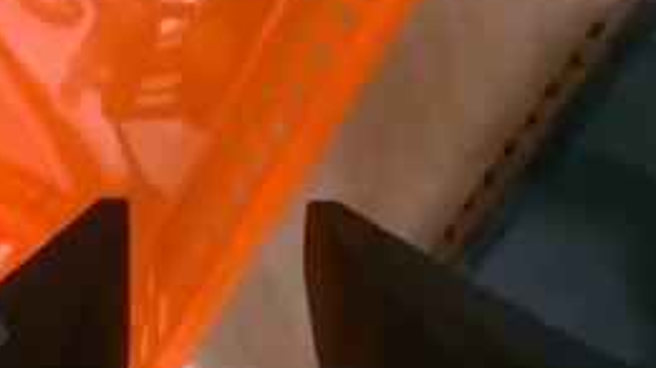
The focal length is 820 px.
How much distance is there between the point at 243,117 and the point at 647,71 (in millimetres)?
84

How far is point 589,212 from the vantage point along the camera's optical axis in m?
0.194

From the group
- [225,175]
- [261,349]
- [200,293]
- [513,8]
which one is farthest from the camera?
[261,349]

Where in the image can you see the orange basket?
[208, 281]

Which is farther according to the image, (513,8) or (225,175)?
(513,8)

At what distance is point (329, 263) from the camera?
0.101 metres

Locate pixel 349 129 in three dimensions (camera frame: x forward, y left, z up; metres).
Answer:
(0.189, -0.004, 0.012)

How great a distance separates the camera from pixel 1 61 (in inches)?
7.06

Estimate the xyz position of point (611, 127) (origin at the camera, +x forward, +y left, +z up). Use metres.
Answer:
(0.189, -0.058, 0.013)

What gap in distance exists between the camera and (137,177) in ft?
0.617

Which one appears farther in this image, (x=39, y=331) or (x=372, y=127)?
(x=372, y=127)

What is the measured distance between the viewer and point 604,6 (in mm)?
184

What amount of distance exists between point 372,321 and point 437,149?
0.107m

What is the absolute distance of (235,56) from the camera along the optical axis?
0.180 meters

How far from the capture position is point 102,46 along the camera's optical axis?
17.9 centimetres

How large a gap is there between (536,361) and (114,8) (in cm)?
13.5

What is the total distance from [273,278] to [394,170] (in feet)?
0.126

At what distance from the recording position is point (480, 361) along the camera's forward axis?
7.0 centimetres
